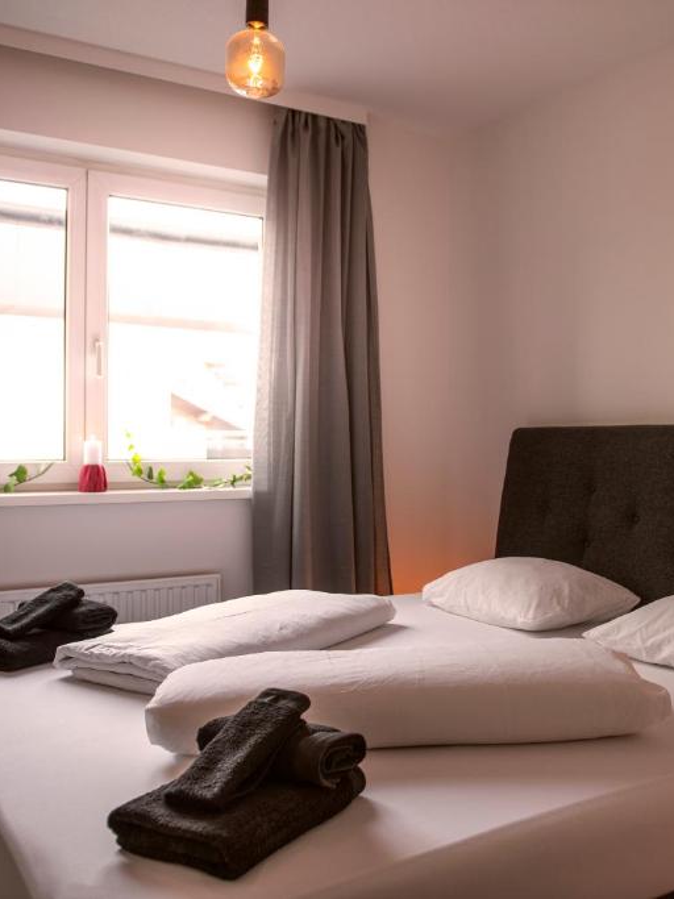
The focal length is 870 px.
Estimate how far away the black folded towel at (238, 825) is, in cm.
110.9
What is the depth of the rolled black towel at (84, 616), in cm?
209.0
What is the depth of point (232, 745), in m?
1.205
